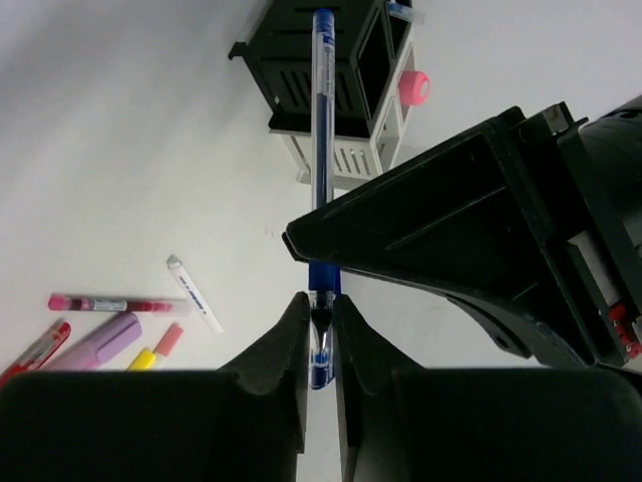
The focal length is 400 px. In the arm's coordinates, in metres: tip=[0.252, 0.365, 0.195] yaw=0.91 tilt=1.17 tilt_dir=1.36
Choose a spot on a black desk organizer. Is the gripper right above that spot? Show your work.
Black desk organizer: pixel (301, 60)
Going straight down, the gripper lands at: (320, 303)
Error right in the image ≈ 0.255 m, after correcting for the viewing angle (in raw pixels, the point is left of the landing spot)
Error up in the image ≈ 0.081 m
Image right, in the arm's axes = (cos(yaw), sin(yaw)) = (cos(0.91), sin(0.91)) = (0.614, 0.790)
Image up, in the arm's axes = (-sin(yaw), cos(yaw)) = (-0.790, 0.614)
Move = error right * image right + error up * image up = 0.255 * (0.614, 0.790) + 0.081 * (-0.790, 0.614) = (0.093, 0.251) m
Target = tip + move = (0.252, 0.365) + (0.093, 0.251) = (0.345, 0.616) m
Length of the move = sqrt(0.093^2 + 0.251^2) = 0.268 m
Lined up (within 0.02 m)? 0.268 >= 0.02, so no
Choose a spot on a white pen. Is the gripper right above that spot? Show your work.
White pen: pixel (194, 292)
Going straight down, the gripper lands at: (320, 303)
Error right in the image ≈ 0.144 m, after correcting for the viewing angle (in raw pixels, the point is left of the landing spot)
Error up in the image ≈ -0.135 m, after correcting for the viewing angle (in raw pixels, the point is above the landing spot)
Image right, in the arm's axes = (cos(yaw), sin(yaw)) = (cos(0.91), sin(0.91)) = (0.614, 0.790)
Image up, in the arm's axes = (-sin(yaw), cos(yaw)) = (-0.790, 0.614)
Move = error right * image right + error up * image up = 0.144 * (0.614, 0.790) + (-0.135) * (-0.790, 0.614) = (0.195, 0.031) m
Target = tip + move = (0.252, 0.365) + (0.195, 0.031) = (0.447, 0.396) m
Length of the move = sqrt(0.195^2 + 0.031^2) = 0.197 m
Lined up (within 0.02 m)? 0.197 >= 0.02, so no
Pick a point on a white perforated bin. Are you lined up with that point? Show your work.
White perforated bin: pixel (351, 156)
Going straight down, the gripper lands at: (320, 303)
Error right in the image ≈ 0.336 m
Error up in the image ≈ -0.025 m, after correcting for the viewing angle (in raw pixels, the point is above the landing spot)
Image right, in the arm's axes = (cos(yaw), sin(yaw)) = (cos(0.91), sin(0.91)) = (0.614, 0.790)
Image up, in the arm's axes = (-sin(yaw), cos(yaw)) = (-0.790, 0.614)
Move = error right * image right + error up * image up = 0.336 * (0.614, 0.790) + (-0.025) * (-0.790, 0.614) = (0.226, 0.250) m
Target = tip + move = (0.252, 0.365) + (0.226, 0.250) = (0.478, 0.615) m
Length of the move = sqrt(0.226^2 + 0.250^2) = 0.337 m
Lined up (within 0.02 m)? 0.337 >= 0.02, so no
